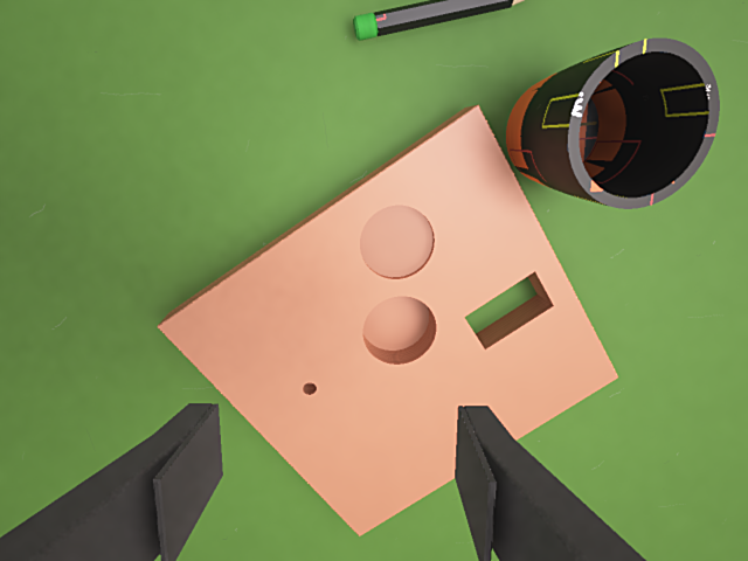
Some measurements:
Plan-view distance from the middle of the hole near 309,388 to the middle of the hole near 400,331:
5.9 centimeters
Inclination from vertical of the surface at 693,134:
1°
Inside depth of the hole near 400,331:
1.7 centimeters
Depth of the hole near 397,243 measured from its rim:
0.3 centimeters
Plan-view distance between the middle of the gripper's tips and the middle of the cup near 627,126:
15.0 centimeters
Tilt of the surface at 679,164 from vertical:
1°
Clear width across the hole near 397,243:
3.8 centimeters
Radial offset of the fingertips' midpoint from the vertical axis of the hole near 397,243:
4.9 centimeters
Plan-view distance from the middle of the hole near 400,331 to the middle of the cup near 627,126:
13.3 centimeters
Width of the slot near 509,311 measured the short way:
2.5 centimeters
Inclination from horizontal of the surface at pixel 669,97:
88°
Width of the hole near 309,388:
0.8 centimeters
